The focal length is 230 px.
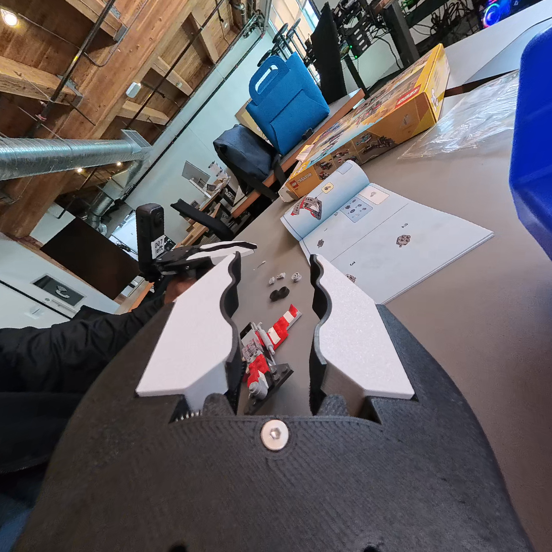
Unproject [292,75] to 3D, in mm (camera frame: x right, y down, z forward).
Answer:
(70, -835, 963)

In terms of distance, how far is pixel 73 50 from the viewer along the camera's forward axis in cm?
334.2

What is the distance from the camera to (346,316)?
0.088 meters

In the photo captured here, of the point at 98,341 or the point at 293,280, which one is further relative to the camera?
the point at 98,341

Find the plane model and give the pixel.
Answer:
[266, 352]

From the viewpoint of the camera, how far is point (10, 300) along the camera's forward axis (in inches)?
157.37

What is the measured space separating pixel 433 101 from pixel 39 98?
15.714 feet

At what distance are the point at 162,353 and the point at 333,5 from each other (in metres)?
5.467

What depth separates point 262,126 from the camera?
1.078 m

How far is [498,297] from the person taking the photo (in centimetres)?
13.1

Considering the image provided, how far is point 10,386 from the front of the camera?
306mm

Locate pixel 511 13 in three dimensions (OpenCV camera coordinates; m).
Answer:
(1.609, -1.791, 1.579)

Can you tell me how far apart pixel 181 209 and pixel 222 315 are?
1.619 m

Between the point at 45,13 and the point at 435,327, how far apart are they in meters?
4.899

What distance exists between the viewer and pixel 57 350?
0.350m

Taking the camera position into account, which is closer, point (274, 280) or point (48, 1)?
point (274, 280)

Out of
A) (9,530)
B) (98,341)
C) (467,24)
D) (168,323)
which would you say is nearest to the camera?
(168,323)

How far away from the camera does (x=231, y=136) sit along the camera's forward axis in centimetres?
103.9
